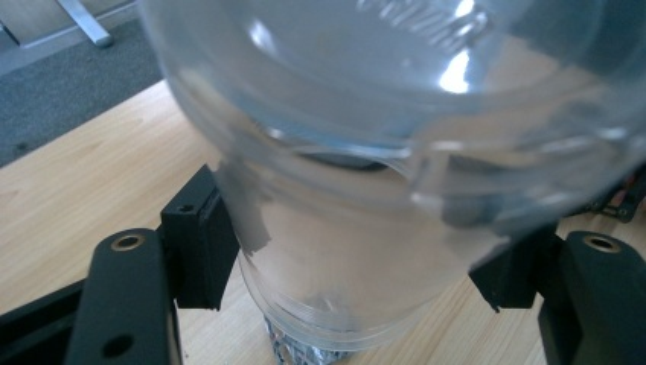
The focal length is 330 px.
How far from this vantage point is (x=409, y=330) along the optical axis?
0.300 meters

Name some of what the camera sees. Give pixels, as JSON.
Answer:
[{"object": "clear cup", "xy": [366, 189]}]

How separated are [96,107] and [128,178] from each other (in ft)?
3.541

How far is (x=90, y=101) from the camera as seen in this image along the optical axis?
1.216 metres

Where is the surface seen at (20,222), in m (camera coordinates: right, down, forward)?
(-0.303, 0.040, 0.329)

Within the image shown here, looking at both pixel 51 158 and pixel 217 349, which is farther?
pixel 51 158

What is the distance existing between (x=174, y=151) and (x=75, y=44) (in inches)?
55.40

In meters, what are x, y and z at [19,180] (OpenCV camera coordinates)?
(-0.326, -0.003, 0.352)

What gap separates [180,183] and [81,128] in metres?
0.149

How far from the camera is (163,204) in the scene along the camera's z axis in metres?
0.347

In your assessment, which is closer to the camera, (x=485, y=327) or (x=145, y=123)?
(x=485, y=327)

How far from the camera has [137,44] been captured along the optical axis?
4.528ft

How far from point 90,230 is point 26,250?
0.057 metres

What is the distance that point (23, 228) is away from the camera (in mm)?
325

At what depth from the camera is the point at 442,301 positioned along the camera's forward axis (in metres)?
0.315

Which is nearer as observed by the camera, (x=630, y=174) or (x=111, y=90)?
(x=630, y=174)

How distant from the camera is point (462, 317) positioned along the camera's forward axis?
0.309m

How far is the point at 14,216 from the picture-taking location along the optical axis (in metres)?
0.331
